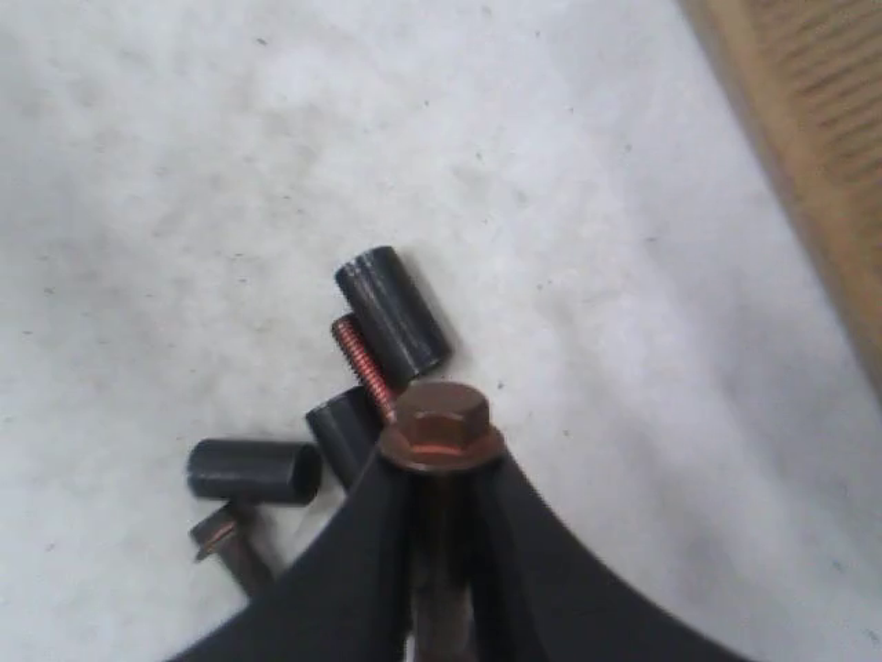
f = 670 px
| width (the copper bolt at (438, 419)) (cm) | 1.8 |
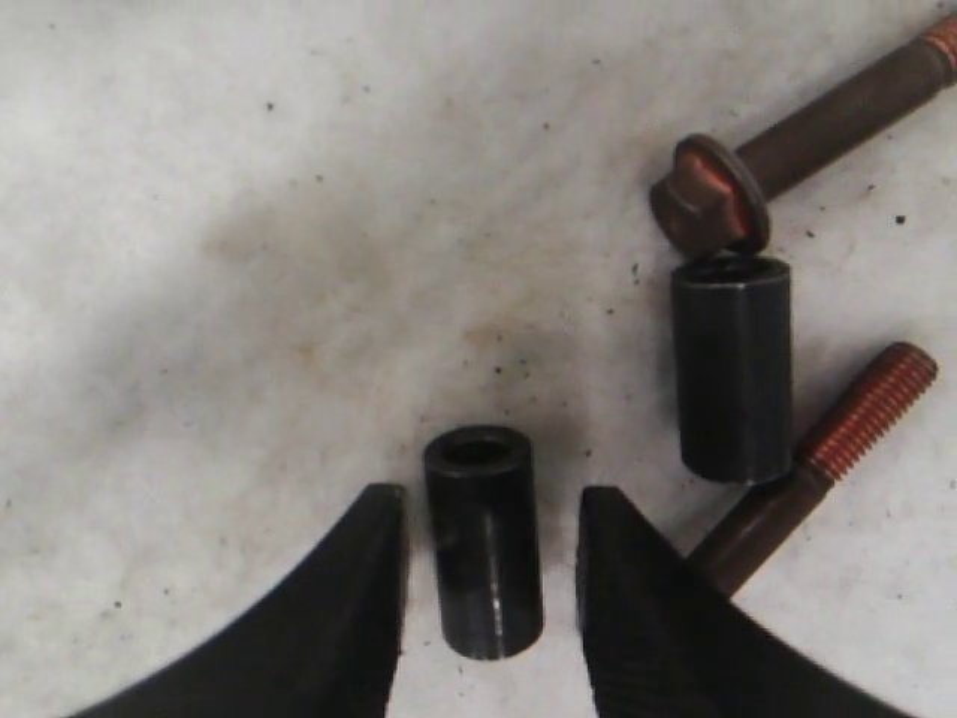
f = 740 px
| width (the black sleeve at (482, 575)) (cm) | 1.6 |
